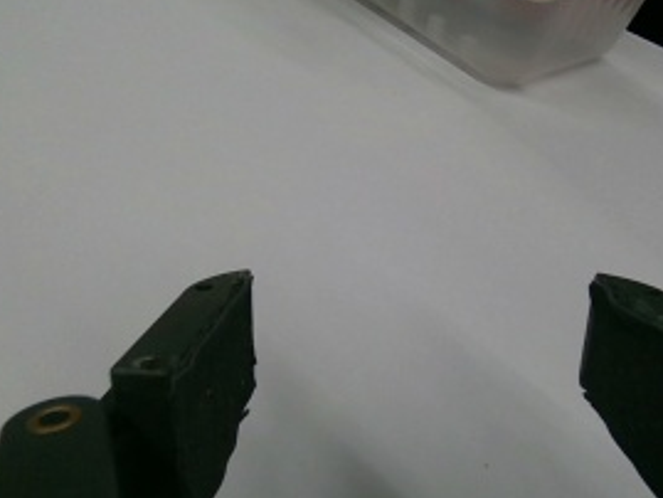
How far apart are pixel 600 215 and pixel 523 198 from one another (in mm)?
34

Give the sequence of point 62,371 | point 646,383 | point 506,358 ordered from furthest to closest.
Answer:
point 506,358, point 62,371, point 646,383

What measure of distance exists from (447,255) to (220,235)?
81mm

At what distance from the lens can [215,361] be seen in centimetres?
8.0

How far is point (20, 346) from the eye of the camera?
5.82 inches

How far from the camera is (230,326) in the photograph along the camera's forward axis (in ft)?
0.282

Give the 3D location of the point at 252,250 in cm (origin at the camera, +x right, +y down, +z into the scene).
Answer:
(-2.6, 0.1, 18.3)

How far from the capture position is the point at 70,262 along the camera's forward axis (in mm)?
170

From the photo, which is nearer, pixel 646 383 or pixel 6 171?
pixel 646 383

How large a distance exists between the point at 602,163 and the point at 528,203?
6.2cm

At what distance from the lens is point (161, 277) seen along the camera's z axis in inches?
6.70

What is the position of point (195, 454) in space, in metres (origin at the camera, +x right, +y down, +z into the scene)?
(-0.018, 0.028, 0.072)

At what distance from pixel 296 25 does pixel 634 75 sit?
0.218 m

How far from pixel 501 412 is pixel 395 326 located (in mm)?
41

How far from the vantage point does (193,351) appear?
73 mm

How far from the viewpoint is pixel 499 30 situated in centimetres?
27.3

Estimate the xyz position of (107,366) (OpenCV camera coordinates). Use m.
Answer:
(-0.060, 0.032, 0.147)

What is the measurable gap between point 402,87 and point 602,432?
193 mm

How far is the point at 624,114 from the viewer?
297 mm

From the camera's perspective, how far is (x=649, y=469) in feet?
0.250

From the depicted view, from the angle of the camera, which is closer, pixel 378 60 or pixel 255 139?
pixel 255 139

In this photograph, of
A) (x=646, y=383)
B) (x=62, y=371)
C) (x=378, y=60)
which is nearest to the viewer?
(x=646, y=383)

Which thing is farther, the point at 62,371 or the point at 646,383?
the point at 62,371
